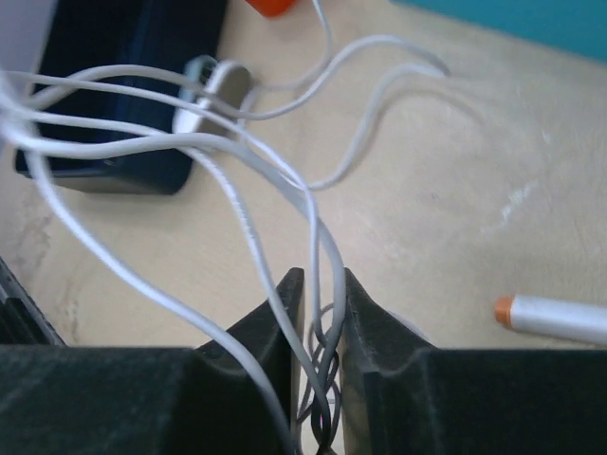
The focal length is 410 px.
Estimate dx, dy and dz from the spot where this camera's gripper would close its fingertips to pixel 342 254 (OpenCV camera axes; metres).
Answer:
(0.015, -0.003, 0.070)

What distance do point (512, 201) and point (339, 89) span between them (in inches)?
4.81

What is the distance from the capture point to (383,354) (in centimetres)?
7.3

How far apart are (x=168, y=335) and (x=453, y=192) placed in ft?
0.712

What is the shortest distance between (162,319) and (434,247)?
0.678ft

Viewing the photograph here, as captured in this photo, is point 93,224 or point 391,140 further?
point 93,224

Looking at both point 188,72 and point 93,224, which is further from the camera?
point 93,224

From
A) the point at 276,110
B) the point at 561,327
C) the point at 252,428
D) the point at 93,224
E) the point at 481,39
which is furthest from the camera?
the point at 93,224

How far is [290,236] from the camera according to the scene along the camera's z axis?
0.244m

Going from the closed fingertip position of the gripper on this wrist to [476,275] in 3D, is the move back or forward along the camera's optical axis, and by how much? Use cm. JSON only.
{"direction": "forward", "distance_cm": 2.6}

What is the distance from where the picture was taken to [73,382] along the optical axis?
1.30 inches

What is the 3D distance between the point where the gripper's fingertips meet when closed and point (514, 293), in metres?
0.083

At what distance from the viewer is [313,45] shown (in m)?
0.265

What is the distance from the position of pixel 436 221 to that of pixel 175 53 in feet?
0.738

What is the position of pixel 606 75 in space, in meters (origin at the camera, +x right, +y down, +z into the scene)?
(0.122, -0.062, 0.160)

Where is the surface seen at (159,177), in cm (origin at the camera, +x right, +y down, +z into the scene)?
(-10.4, -3.6, 30.3)

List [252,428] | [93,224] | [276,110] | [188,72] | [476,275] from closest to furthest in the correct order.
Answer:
1. [252,428]
2. [476,275]
3. [276,110]
4. [188,72]
5. [93,224]

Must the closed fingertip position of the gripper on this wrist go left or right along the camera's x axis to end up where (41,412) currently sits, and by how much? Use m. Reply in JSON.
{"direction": "left", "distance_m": 0.026}

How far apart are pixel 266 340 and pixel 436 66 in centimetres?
18.0

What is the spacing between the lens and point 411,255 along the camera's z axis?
7.69 inches

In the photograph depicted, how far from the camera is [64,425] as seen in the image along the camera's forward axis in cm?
3.1

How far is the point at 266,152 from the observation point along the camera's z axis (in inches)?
10.56

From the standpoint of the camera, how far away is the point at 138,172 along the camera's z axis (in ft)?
0.963

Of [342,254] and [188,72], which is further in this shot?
[188,72]

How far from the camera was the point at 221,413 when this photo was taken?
4.8cm

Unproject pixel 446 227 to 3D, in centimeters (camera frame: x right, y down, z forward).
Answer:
(6.6, 0.0, 18.8)
